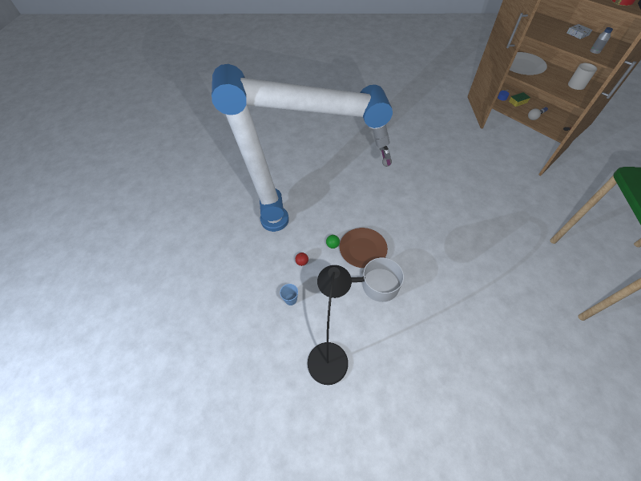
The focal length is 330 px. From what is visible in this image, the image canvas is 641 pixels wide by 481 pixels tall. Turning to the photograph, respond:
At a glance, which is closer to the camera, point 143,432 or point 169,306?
point 143,432

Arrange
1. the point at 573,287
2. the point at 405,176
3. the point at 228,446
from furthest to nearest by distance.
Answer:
the point at 405,176, the point at 573,287, the point at 228,446

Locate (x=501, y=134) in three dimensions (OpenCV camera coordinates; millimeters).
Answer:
(1103, -648, 2018)

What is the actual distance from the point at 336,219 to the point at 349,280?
0.60m

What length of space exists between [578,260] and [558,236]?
0.14 metres

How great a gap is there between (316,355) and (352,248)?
0.53 meters

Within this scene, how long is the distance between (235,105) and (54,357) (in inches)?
49.44

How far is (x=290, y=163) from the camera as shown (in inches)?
76.23

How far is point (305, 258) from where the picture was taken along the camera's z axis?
4.966ft

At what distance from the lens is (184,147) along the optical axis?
204.0 centimetres

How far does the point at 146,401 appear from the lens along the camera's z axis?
1.25m

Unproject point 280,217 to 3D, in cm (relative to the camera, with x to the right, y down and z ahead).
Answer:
(-19.5, -11.0, 159.6)

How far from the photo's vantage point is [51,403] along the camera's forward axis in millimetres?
1253

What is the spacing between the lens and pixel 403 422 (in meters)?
1.18

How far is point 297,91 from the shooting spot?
113.1 cm

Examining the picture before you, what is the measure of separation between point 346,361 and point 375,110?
37.74 inches

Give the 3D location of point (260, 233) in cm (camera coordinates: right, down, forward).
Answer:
(-30.4, -3.4, 166.2)

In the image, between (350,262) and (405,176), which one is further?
(405,176)

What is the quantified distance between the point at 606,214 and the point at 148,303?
2245mm

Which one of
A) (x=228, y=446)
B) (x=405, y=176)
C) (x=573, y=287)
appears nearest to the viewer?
(x=228, y=446)

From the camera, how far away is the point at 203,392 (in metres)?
1.26

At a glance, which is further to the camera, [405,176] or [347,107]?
[405,176]

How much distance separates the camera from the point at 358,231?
1.63 m
